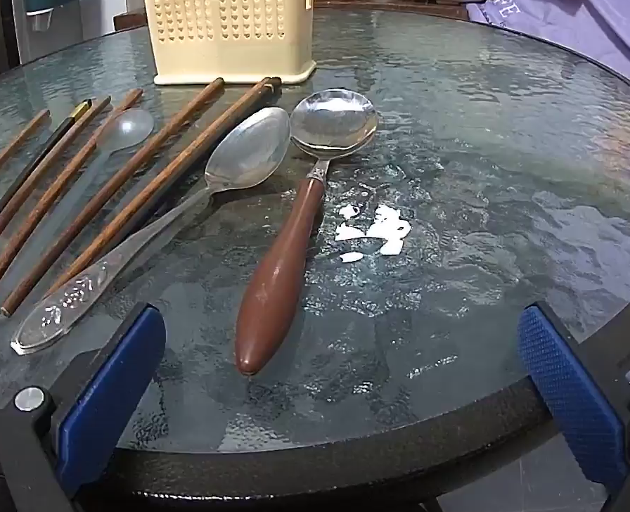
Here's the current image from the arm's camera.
What's the camera's distance to pixel 141,68?
=> 38.3 centimeters.
Which is closer to the camera if you compare pixel 406,186 and pixel 499,115?
=> Pixel 406,186.
Measure pixel 38,39 to pixel 141,68, straight line.
=> 68.1 centimeters.
